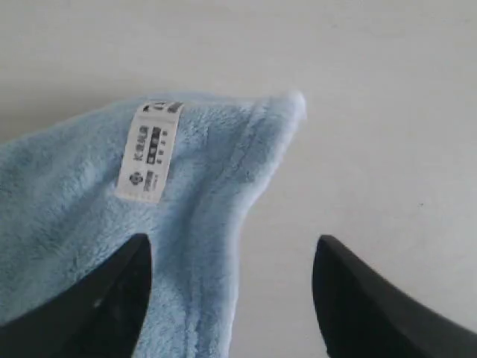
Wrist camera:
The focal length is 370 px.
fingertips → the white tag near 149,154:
101 millimeters.
